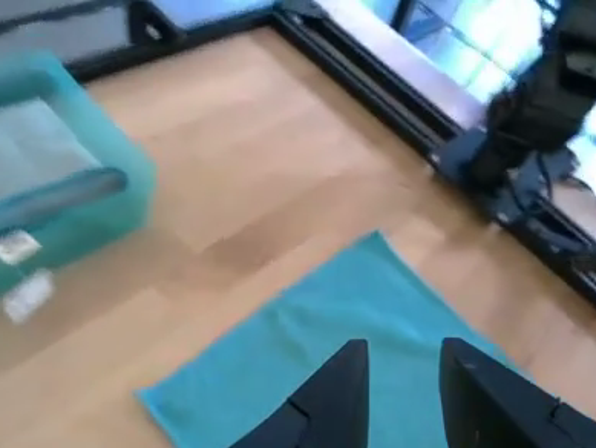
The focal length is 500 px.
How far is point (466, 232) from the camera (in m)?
0.579
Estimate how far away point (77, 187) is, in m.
0.392
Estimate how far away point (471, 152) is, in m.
0.613
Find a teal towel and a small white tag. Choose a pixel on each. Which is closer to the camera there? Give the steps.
Teal towel: pixel (365, 298), depth ≈ 48.9 cm
Small white tag: pixel (31, 293), depth ≈ 35.5 cm
Depths: 35.5 < 48.9
Closer to the camera: small white tag
